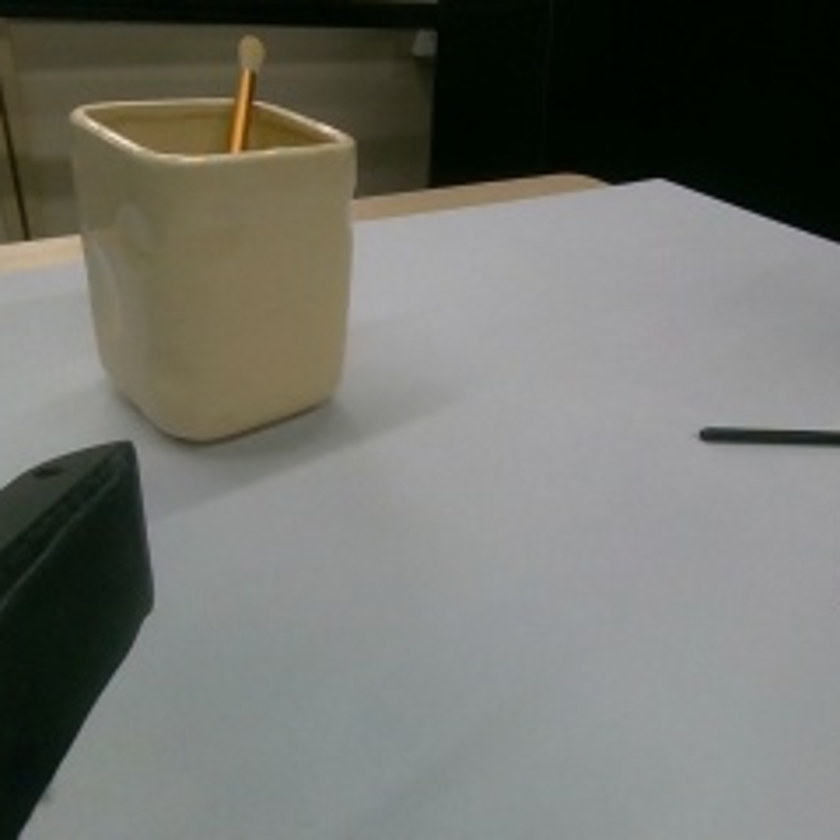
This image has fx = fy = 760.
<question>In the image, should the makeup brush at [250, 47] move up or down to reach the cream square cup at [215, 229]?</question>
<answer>down</answer>
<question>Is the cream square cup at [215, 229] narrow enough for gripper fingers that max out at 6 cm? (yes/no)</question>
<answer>no</answer>
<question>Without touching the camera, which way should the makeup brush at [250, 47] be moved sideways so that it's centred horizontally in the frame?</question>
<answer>right</answer>
